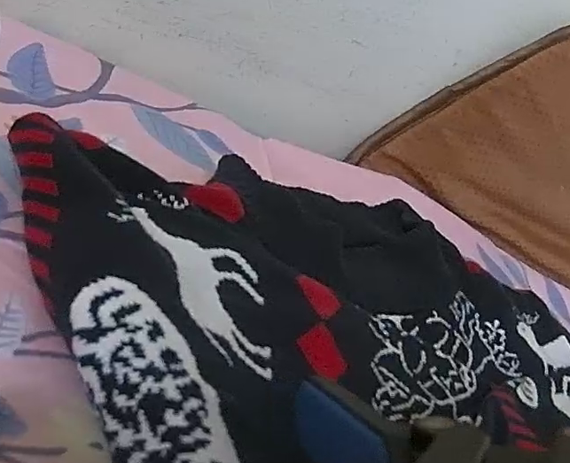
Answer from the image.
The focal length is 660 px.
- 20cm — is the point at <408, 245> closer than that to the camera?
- no
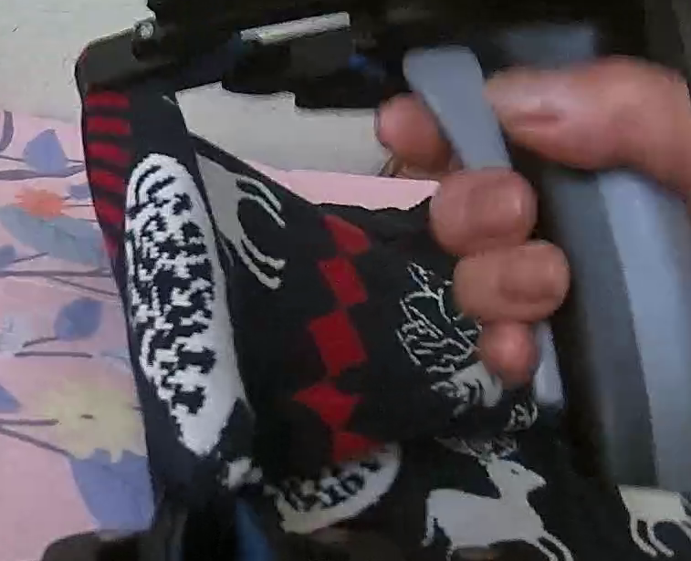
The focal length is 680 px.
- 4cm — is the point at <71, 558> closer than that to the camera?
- no
